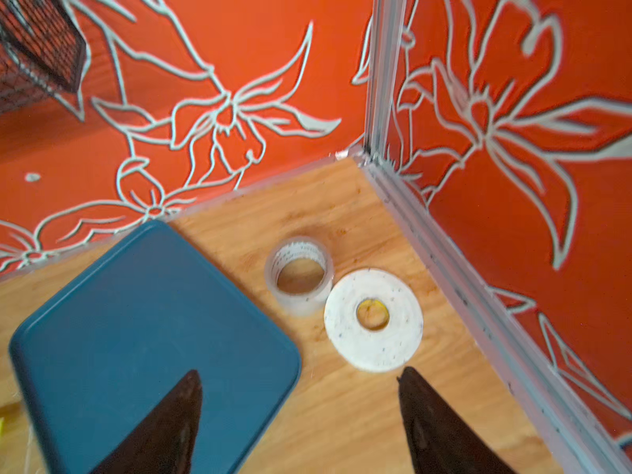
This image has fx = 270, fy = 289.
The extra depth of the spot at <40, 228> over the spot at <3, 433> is 14.1cm.
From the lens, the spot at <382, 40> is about 40.9cm away.
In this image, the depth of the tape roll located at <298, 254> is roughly 40.1cm.
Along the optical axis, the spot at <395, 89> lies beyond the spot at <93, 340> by 7.3cm.
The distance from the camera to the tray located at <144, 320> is 37.7cm.
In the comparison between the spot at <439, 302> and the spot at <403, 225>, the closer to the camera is the spot at <439, 302>.
